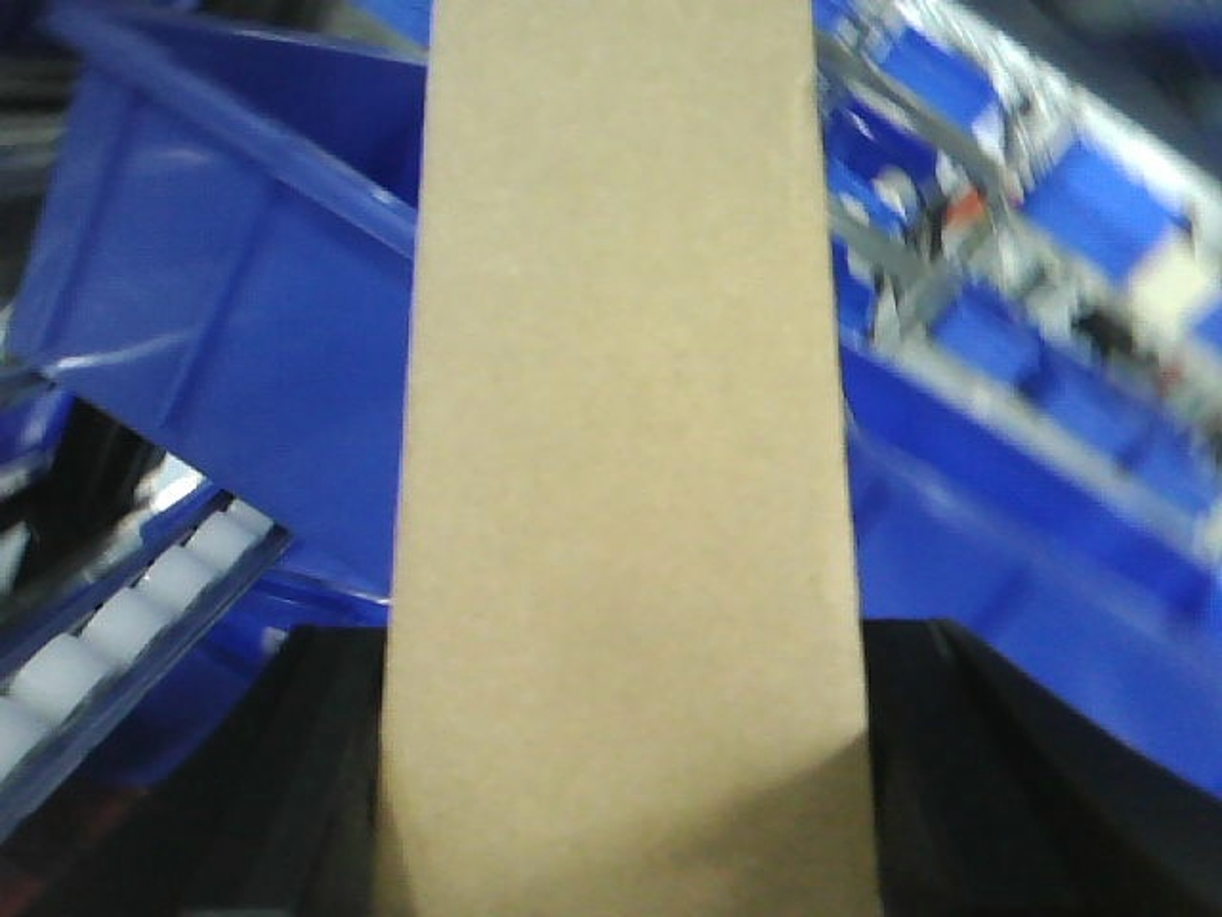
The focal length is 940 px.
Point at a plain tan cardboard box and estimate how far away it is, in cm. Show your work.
Position in the image: (625, 696)
Opposite edges: (407, 458), (842, 458)
Size in the image = 842 - 407 = 435 px
Real size ≈ 4.6 cm
Distance from the camera = focal length * real size / size in the image = 940 * 4.6 / 435 = 9.9 cm
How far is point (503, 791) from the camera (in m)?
0.09
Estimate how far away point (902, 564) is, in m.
0.48
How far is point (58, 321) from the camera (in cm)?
42.0
